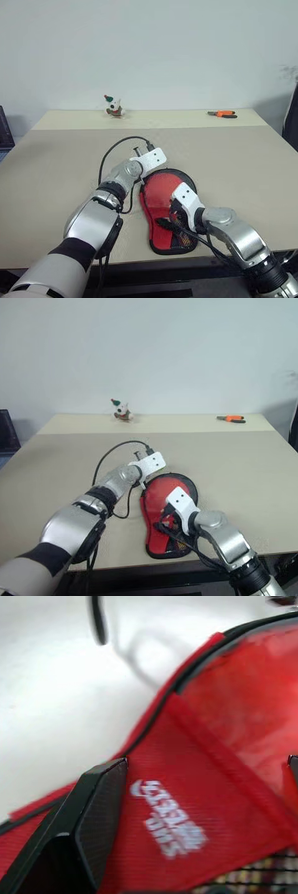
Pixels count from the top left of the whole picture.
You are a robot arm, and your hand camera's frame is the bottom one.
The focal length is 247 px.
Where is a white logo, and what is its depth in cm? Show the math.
Position in the image: (167, 823)
Endpoints: (144, 781), (189, 852)
Span in pixels = sqrt((189 - 144)^2 + (852 - 781)^2) = 84 px
Physical span: about 3.4 cm
Distance from the camera = focal length * physical span / span in pixels = 247 * 3.4 / 84 = 10.0 cm
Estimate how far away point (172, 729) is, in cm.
11.6
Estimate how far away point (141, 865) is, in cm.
8.6
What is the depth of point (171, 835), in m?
0.093
